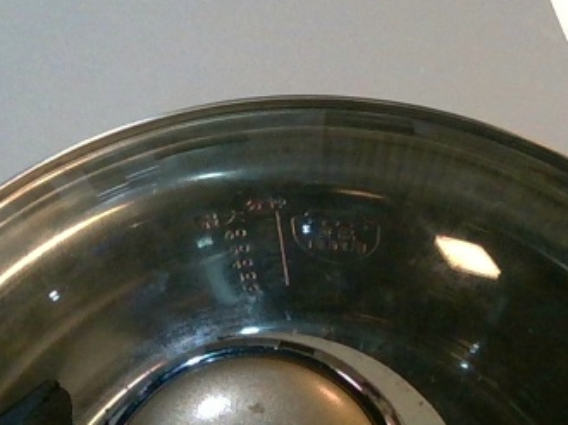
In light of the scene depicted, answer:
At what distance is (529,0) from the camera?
0.444 meters

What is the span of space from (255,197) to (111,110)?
9.42 inches

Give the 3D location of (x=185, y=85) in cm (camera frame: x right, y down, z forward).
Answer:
(-5.9, -7.5, 41.9)

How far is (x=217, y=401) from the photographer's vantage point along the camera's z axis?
92 millimetres

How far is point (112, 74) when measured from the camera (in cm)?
42.9

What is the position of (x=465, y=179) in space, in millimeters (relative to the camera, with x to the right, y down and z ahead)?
(49, -9, 186)

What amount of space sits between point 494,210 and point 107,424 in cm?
12.3

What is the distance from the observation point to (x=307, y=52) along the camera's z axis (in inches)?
16.83

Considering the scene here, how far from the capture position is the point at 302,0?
45.8cm

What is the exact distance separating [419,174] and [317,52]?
254 mm

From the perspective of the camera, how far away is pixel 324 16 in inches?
17.61

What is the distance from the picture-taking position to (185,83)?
420 mm

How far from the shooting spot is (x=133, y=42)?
446 millimetres

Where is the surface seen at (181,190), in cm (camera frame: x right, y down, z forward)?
(-2.9, -0.6, 19.7)

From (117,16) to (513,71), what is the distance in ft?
0.831

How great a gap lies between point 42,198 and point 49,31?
0.305 metres

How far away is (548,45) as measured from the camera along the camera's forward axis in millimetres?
418
